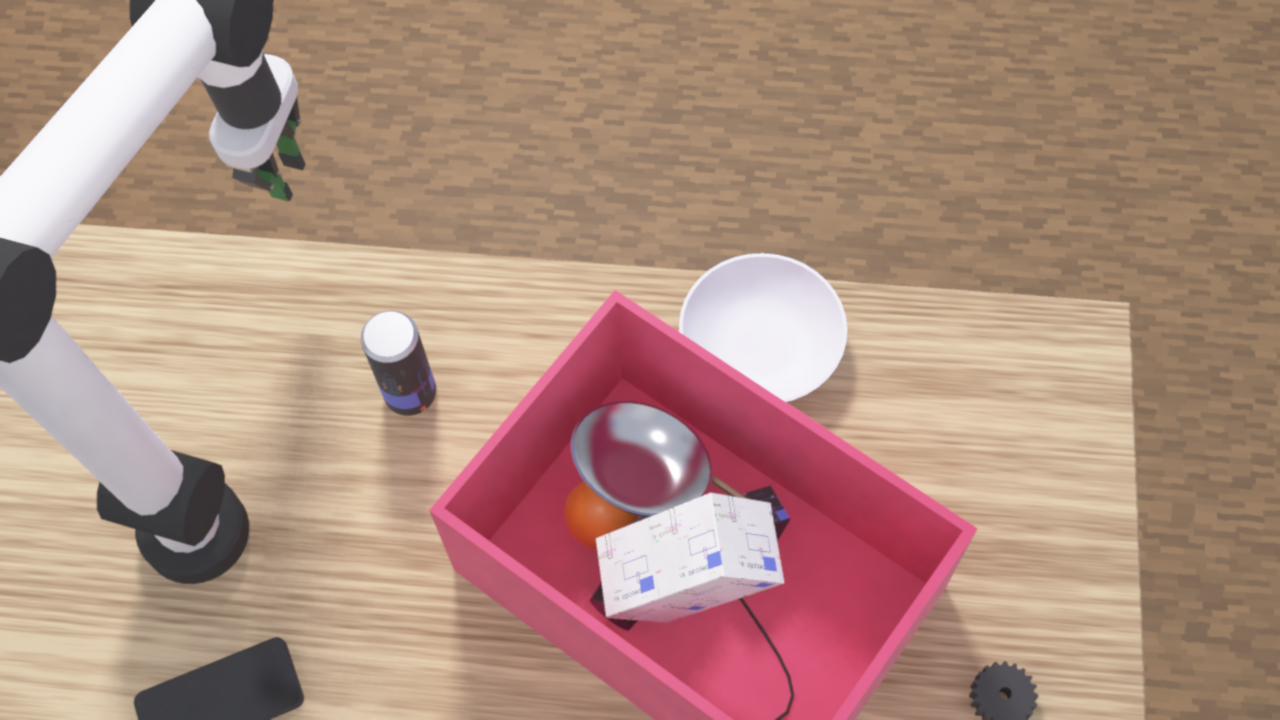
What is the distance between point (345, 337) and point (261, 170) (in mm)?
222

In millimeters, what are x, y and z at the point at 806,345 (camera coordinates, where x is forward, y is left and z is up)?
(1578, -166, 14)

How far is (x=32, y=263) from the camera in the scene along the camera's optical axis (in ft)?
3.331

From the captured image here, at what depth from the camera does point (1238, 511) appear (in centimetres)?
233.9

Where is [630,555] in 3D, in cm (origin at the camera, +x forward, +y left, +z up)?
(130.8, 0.8, -16.1)

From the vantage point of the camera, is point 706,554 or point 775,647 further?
point 775,647

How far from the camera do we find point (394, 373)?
1464mm

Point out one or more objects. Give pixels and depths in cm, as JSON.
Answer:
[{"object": "can", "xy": [399, 362], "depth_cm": 144.6}]

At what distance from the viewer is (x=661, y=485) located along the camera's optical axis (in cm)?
143.8

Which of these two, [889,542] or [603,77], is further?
[603,77]

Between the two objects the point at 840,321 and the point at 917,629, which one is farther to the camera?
the point at 840,321

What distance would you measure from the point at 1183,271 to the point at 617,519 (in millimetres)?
1411

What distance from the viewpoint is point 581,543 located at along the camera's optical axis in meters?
1.473

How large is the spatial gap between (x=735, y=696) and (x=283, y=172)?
1493 mm

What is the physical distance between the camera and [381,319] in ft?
4.773

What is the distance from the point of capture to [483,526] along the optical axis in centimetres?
146.1

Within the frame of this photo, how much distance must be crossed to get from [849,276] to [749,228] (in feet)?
0.589

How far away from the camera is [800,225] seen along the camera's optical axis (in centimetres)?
255.6
